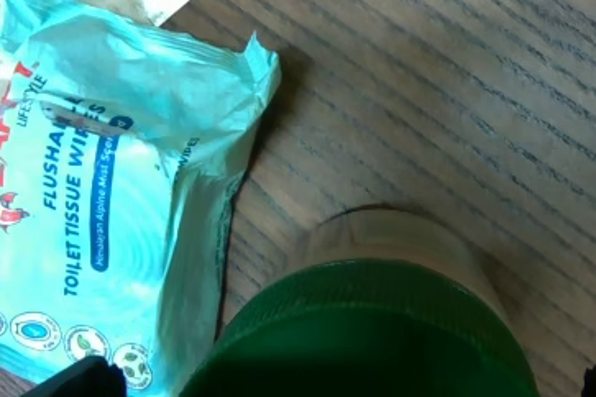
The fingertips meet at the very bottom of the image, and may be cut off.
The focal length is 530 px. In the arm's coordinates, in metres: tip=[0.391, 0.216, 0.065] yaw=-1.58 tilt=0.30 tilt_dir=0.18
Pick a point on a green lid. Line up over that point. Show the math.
Green lid: pixel (362, 386)
Going straight down, the gripper lands at: (362, 388)
Error right in the picture: about 0.001 m
Error up in the picture: about 0.007 m
Picture right, in the arm's axes = (cos(yaw), sin(yaw)) = (cos(-1.58), sin(-1.58)) = (-0.009, -1.000)
Picture up, in the arm's axes = (-sin(yaw), cos(yaw)) = (1.000, -0.009)
Move = error right * picture right + error up * picture up = 0.001 * (-0.009, -1.000) + 0.007 * (1.000, -0.009) = (0.007, -0.001) m
New position = tip + move = (0.391, 0.216) + (0.007, -0.001) = (0.398, 0.215) m
Distance to move = sqrt(0.007^2 + (-0.001)^2) = 0.007 m
Lined up before moving (within 0.02 m)? 0.007 < 0.02, so yes
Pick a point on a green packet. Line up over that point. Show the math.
Green packet: pixel (125, 120)
Going straight down, the gripper lands at: (362, 388)
Error right in the picture: about -0.059 m
Error up in the picture: about 0.046 m
Picture right, in the arm's axes = (cos(yaw), sin(yaw)) = (cos(-1.58), sin(-1.58)) = (-0.009, -1.000)
Picture up, in the arm's axes = (-sin(yaw), cos(yaw)) = (1.000, -0.009)
Move = error right * picture right + error up * picture up = -0.059 * (-0.009, -1.000) + 0.046 * (1.000, -0.009) = (0.047, 0.059) m
New position = tip + move = (0.391, 0.216) + (0.047, 0.059) = (0.438, 0.275) m
Distance to move = sqrt(0.047^2 + 0.059^2) = 0.075 m
Lined up before moving (within 0.02 m)? 0.075 >= 0.02, so no
